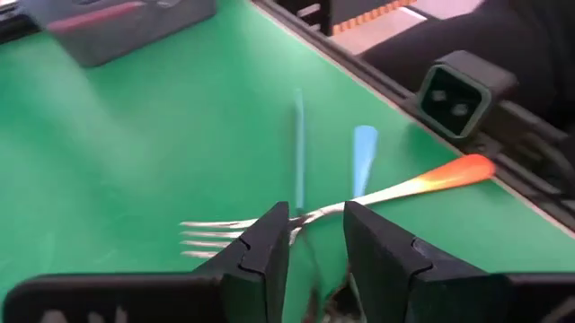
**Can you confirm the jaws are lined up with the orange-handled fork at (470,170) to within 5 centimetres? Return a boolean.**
False

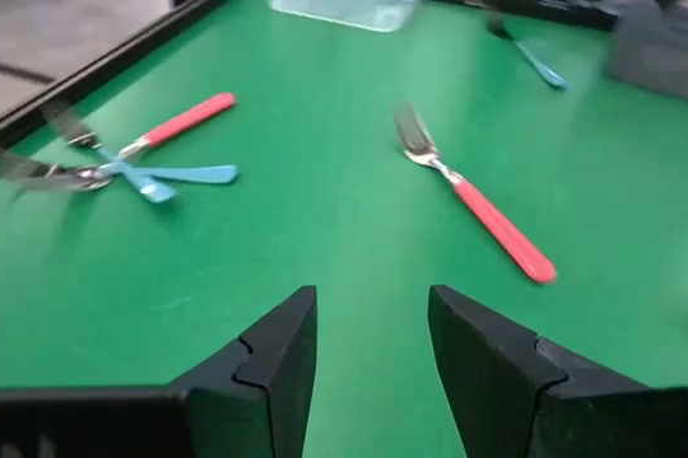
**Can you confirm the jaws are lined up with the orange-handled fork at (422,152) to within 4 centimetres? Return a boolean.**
False

